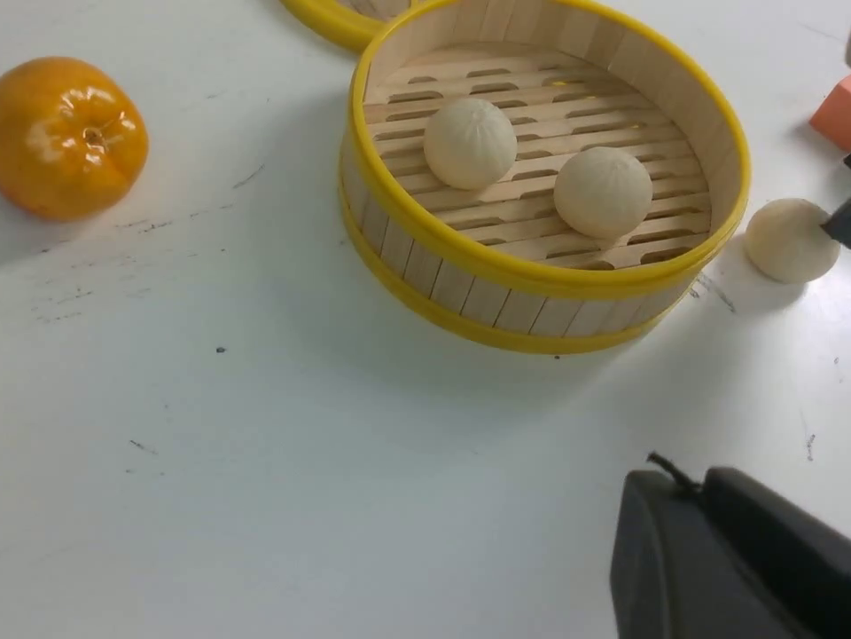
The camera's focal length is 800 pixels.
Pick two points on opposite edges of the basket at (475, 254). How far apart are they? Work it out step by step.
Physical size ≈ 21.4 cm
Opposite edges: (340, 176), (748, 176)
Size in pixels = 748 - 340 = 408 px
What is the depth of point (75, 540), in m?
0.340
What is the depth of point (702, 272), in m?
0.474
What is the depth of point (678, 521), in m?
0.099
